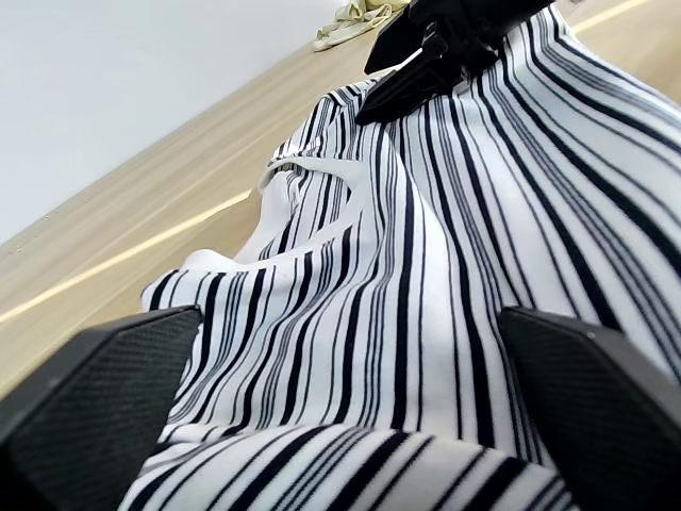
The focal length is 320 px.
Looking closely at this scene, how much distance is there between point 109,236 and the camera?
1.219 ft

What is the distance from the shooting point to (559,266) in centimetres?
11.2

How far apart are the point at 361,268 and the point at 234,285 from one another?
0.067 metres

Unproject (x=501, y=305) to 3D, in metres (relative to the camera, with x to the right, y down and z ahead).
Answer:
(0.048, 0.009, 0.101)

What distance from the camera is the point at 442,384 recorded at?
0.089m

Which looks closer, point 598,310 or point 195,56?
point 598,310

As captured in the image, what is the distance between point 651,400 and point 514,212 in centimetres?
10.1

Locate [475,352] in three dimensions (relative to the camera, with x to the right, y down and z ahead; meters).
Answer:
(0.036, 0.021, 0.090)

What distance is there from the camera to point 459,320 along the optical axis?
0.098 m

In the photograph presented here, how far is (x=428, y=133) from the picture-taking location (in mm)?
209

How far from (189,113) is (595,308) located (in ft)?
2.459

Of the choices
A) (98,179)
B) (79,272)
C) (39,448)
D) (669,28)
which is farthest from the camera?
(98,179)

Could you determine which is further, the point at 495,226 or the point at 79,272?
the point at 79,272

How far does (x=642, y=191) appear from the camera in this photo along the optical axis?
0.357 ft

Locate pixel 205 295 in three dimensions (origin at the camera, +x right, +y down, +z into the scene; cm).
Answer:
(-7.1, 0.9, 16.3)

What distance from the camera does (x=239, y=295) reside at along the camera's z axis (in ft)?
0.555

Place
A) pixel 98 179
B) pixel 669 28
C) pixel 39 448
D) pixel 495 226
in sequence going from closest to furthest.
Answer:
pixel 39 448 < pixel 495 226 < pixel 669 28 < pixel 98 179

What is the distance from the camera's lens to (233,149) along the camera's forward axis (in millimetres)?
419

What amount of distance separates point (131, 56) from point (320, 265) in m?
0.639

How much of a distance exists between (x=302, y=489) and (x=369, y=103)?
10.20 inches

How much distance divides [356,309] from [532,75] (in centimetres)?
18.7

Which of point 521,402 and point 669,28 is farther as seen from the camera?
point 669,28

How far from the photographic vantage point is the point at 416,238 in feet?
0.475
